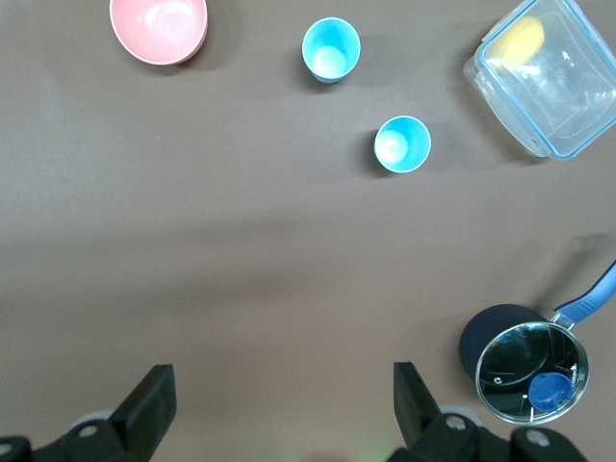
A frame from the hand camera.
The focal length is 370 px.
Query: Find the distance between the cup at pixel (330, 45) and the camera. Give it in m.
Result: About 0.555m
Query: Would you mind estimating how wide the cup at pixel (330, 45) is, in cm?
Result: About 8.6cm
